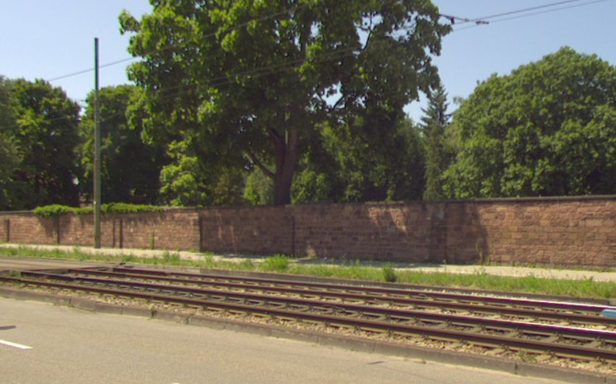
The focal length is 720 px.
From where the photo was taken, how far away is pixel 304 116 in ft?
99.0

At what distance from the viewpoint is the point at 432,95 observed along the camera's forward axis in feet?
94.1

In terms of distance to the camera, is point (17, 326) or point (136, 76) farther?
point (136, 76)

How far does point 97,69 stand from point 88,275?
16912 millimetres

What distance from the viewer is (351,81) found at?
98.6 feet

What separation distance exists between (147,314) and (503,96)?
57.4 meters

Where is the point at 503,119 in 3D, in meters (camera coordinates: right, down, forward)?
(17.34, -6.25, 63.07)

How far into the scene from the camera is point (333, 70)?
29989mm

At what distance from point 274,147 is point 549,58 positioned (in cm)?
4330

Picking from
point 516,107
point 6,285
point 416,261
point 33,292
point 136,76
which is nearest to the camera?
point 33,292

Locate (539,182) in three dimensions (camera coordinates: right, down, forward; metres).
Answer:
(19.41, -0.72, 59.28)

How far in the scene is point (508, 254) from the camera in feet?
71.2

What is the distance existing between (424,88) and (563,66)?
42.4 metres

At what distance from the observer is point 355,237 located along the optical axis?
26.3 metres

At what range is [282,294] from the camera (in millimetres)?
16750

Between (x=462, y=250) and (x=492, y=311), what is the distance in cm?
857

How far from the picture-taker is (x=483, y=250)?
73.4 ft

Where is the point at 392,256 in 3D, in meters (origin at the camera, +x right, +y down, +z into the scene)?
(2.96, 2.20, 25.01)

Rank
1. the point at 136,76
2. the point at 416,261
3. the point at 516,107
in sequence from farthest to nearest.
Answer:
the point at 516,107 > the point at 136,76 > the point at 416,261

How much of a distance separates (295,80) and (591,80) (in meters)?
45.8

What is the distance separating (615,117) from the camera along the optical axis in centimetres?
5900

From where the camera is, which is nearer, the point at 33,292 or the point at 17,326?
the point at 17,326
